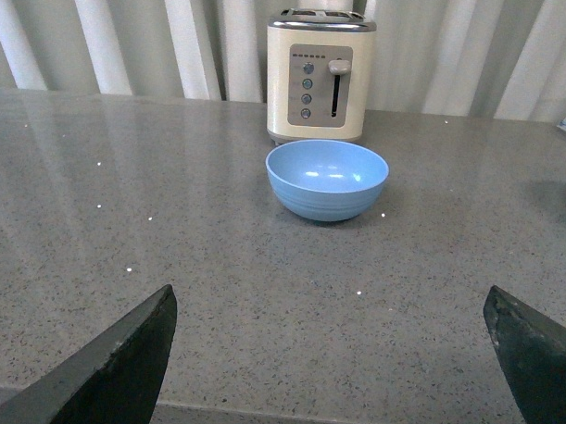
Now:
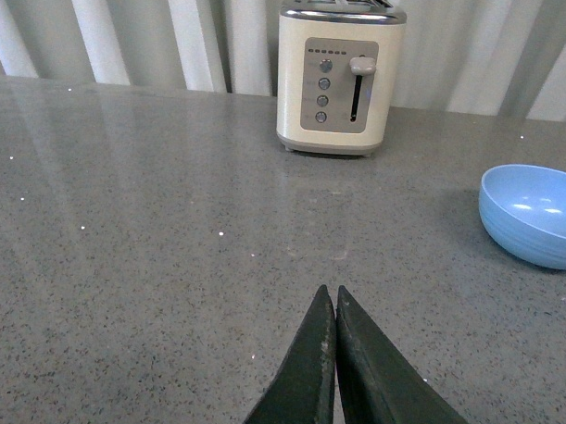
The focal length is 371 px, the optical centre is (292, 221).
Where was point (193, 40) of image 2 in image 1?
[190, 52]
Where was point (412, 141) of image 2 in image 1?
[389, 137]
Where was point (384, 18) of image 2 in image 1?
[357, 26]
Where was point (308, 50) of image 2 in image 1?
[292, 55]
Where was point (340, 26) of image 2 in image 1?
[319, 34]
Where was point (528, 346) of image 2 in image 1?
[477, 285]
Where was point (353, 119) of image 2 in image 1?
[334, 115]
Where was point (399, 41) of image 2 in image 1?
[371, 46]
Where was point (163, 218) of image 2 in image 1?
[168, 198]
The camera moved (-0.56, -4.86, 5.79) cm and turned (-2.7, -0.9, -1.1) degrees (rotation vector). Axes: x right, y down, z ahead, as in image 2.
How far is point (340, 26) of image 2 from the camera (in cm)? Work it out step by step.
Same point in image 1: (319, 34)
Lens distortion: small
With the camera's turn undone = (319, 34) rotated by (2.7, 0.9, 1.1) degrees = (329, 12)
Shift in y = 12 - 26 = -14 px
Pixels from centre = 12 - 221 = -209 px
Depth = (focal length * move down - pixels from centre * move ahead) / shift = (371 * (-4.86) - (-209) * 5.79) / (-14) = (-1803.06 - (-1210.11)) / (-14) = -592.95 / (-14) = 42.4 cm
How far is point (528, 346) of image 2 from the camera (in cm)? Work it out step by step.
Same point in image 1: (477, 285)
Lens distortion: small
With the camera's turn undone = (477, 285) rotated by (2.7, 0.9, 1.1) degrees = (482, 271)
Shift in y = 271 - 346 = -75 px
Pixels from centre = 271 - 221 = 50 px
Depth = (focal length * move down - pixels from centre * move ahead) / shift = (371 * (-4.86) - 50 * 5.79) / (-75) = (-1803.06 - 289.5) / (-75) = -2092.56 / (-75) = 27.9 cm
